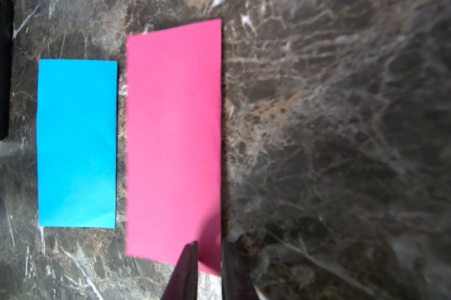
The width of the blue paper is 6.0cm.
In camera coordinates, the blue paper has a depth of 15.1cm.
